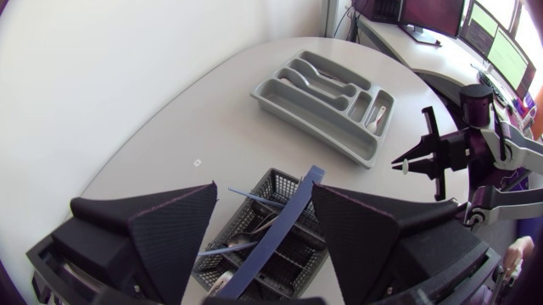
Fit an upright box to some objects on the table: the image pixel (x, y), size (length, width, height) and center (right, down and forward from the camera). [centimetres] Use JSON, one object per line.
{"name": "grey cutlery tray", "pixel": [333, 103], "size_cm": [36.1, 30.8, 5.8], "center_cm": [16.8, -14.9, 50.4]}

